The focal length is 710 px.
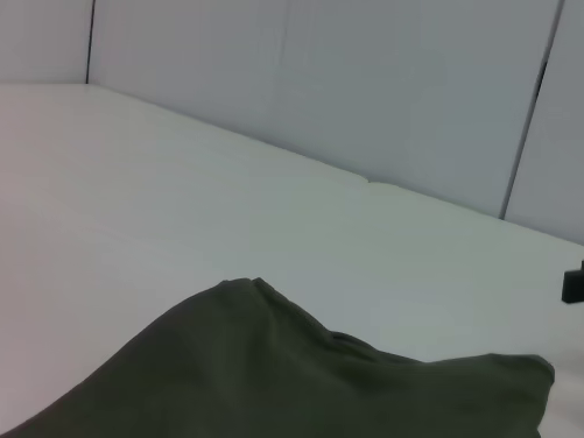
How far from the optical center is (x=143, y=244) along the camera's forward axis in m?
0.599

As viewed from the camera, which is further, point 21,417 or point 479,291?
point 479,291

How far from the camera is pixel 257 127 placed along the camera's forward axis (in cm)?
109.1

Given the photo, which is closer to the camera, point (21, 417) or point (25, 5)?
point (21, 417)

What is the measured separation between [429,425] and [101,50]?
0.999 metres

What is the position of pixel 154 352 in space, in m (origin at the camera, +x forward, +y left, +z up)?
(0.434, 0.082, -0.080)

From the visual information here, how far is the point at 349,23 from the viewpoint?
0.976 m

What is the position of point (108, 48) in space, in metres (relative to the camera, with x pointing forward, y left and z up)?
(1.218, 0.310, 0.291)

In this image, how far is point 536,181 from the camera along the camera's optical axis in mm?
872

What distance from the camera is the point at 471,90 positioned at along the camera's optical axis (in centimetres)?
89.7

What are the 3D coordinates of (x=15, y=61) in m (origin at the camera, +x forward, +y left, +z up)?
(1.118, 0.427, 0.245)

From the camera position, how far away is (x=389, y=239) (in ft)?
2.438

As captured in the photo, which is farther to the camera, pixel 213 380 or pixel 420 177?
pixel 420 177

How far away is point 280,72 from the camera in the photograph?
1.051 metres

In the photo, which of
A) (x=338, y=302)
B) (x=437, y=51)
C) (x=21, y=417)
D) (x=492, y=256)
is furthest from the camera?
(x=437, y=51)

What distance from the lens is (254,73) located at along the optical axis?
1.076 meters

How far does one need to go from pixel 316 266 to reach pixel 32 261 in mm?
231

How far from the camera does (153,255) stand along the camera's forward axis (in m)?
0.582

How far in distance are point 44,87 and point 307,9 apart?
44.3cm

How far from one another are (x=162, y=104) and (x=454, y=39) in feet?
1.668

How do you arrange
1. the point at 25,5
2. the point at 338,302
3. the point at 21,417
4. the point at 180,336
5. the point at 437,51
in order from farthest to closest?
the point at 25,5
the point at 437,51
the point at 338,302
the point at 180,336
the point at 21,417

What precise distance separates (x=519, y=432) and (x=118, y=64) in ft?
3.243

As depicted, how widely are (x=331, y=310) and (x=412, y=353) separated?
0.241 ft
